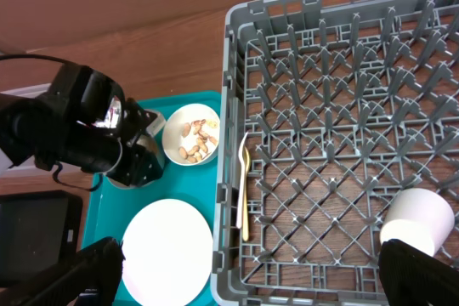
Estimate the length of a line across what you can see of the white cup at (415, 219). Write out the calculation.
Physical size ≈ 7.9 cm
Opposite edges: (387, 212), (452, 228)
Size in pixels = √((452 - 387)² + (228 - 212)²) = 67 px
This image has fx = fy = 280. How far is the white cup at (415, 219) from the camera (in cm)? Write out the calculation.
Distance from the camera = focal length × physical size / size in pixels = 280 × 7.9 / 67 = 33.0 cm
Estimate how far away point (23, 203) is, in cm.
63.3
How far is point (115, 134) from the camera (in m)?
0.399
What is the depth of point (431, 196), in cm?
34.6
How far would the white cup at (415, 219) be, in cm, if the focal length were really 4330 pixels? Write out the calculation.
Distance from the camera = focal length × physical size / size in pixels = 4330 × 7.9 / 67 = 510.6 cm
